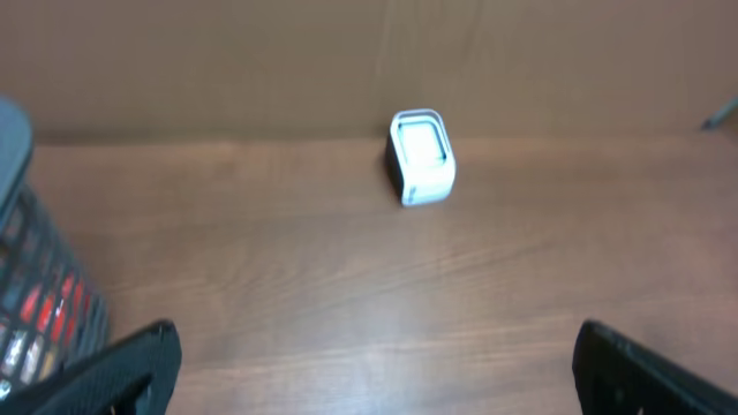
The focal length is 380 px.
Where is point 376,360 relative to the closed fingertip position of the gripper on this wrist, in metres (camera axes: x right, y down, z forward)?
(0.008, 0.154, 0.368)

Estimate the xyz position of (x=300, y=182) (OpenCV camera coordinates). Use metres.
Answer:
(-0.114, -0.042, 0.608)

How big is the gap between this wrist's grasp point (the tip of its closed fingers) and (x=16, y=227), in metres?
0.286

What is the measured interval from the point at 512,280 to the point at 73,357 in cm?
52.9

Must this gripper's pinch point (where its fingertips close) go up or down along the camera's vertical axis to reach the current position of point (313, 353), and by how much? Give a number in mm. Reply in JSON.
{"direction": "down", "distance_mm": 143}

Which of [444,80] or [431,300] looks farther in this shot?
[444,80]

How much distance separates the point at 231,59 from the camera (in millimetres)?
526

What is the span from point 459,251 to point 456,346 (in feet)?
0.478

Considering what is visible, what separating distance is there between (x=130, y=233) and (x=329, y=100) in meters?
0.352

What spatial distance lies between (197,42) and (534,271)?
23.07 inches

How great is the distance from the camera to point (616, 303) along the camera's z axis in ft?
1.851

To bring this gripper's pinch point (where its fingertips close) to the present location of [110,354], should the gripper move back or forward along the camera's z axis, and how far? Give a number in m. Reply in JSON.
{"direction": "back", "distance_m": 0.023}

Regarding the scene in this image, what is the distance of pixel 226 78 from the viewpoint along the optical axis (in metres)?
0.549

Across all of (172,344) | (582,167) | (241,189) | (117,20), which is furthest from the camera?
(582,167)

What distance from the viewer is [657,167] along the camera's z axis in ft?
2.541

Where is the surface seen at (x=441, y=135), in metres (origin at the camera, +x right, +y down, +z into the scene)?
(0.112, -0.117, 0.599)

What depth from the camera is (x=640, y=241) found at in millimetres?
646

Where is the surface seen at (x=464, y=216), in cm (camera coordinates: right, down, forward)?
(15.4, 1.2, 61.9)

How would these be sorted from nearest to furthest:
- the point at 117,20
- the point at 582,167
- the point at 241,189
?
the point at 117,20
the point at 241,189
the point at 582,167

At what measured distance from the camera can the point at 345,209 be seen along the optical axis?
1.938ft

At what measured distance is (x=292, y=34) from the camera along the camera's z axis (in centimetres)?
51.2

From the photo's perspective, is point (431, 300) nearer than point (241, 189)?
Yes

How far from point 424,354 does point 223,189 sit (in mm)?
381

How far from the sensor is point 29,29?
0.452 m

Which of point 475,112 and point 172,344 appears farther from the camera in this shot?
point 475,112

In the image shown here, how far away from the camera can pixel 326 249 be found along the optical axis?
1.785 ft

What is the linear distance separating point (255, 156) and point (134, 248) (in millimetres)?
227
